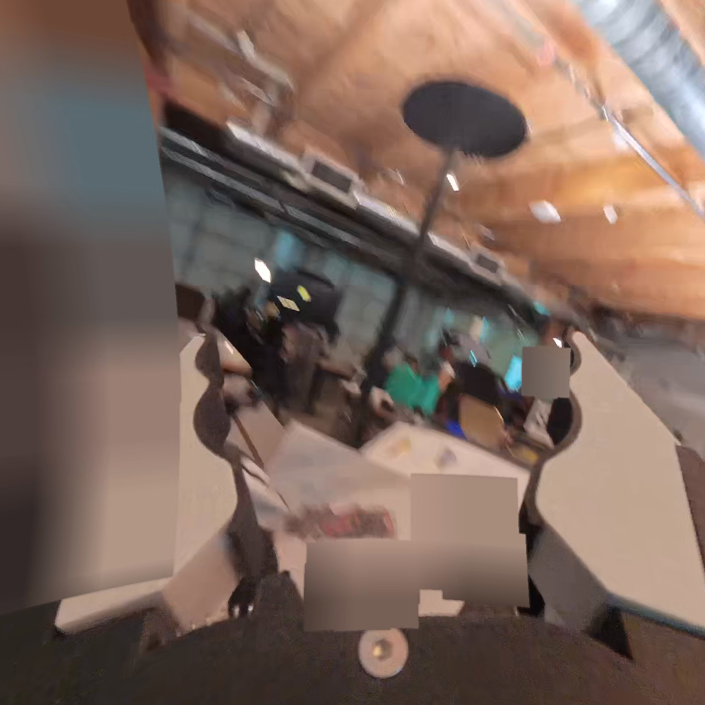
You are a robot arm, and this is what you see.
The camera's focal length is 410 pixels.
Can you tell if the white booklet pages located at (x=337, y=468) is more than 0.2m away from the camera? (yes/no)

yes

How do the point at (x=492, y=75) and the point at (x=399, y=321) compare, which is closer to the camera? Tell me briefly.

Closer: the point at (x=399, y=321)

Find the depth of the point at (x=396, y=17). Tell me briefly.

Roughly 3.01m.

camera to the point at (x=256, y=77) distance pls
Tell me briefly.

4.63m.

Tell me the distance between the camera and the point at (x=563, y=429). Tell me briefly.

0.09m or so.

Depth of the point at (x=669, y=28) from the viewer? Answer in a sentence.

The point at (x=669, y=28) sits about 1.61m away.

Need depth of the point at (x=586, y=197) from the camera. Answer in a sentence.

The point at (x=586, y=197) sits about 3.94m away.

